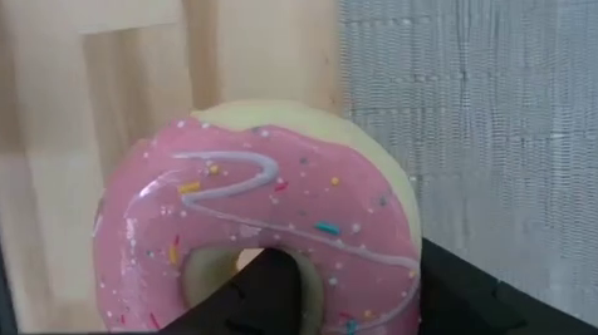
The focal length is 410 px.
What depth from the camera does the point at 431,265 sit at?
0.082m

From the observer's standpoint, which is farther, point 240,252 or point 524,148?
point 524,148

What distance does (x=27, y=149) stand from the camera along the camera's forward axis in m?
0.170

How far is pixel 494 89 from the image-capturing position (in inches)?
5.31

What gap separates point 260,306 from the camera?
0.215 ft

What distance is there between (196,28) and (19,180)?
10.0 cm

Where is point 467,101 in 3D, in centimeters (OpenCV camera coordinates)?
(5.7, -2.3, 13.7)

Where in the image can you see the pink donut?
(259, 249)

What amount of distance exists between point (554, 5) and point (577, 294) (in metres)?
0.099

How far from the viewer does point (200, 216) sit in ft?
0.273

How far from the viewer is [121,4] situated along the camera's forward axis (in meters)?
0.154

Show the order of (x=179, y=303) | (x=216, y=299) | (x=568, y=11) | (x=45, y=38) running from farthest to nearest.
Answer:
(x=45, y=38) > (x=568, y=11) > (x=179, y=303) > (x=216, y=299)

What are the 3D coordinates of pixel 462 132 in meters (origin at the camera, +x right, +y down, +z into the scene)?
(0.056, -0.012, 0.138)

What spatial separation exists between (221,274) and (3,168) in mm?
136

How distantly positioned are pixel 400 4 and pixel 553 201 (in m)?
0.085

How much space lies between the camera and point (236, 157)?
0.266 feet

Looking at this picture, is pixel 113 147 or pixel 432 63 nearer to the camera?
pixel 432 63

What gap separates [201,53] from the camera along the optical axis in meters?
0.151
